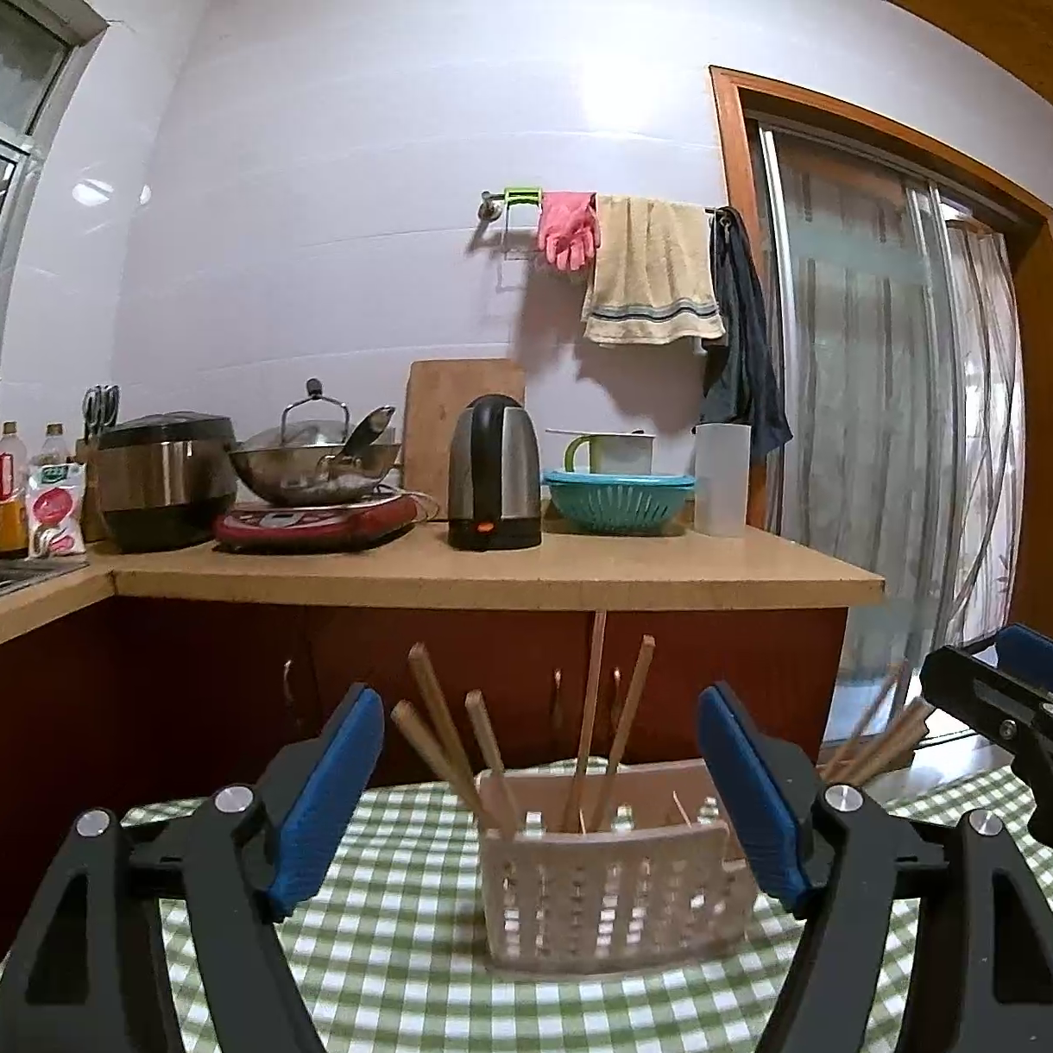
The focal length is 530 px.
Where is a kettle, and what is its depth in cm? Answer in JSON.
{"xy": [494, 476], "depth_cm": 76.6}
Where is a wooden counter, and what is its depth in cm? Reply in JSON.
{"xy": [490, 569], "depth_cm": 67.3}
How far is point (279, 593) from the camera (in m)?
0.63
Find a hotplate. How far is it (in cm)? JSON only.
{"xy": [315, 526], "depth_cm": 73.7}
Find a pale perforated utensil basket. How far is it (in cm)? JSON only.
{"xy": [612, 889], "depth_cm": 25.7}
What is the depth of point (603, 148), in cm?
103.2
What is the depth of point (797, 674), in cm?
67.1
